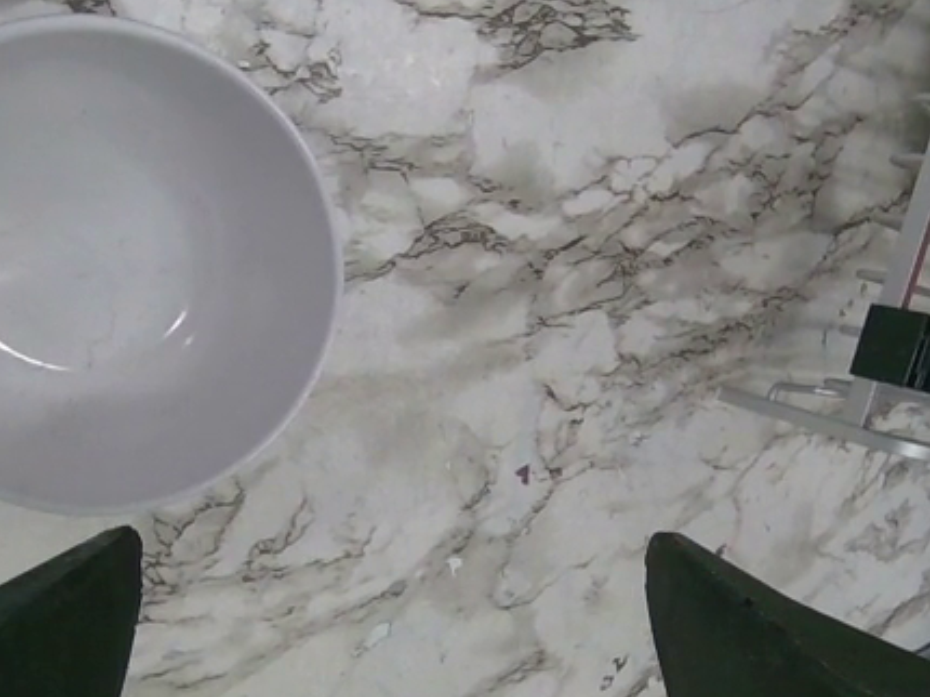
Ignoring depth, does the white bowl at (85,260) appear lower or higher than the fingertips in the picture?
higher

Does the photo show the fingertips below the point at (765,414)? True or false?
true

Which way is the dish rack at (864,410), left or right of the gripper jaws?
right

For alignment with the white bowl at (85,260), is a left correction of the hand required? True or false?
true

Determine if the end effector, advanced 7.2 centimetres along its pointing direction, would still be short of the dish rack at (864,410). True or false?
true

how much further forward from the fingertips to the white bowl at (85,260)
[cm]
10

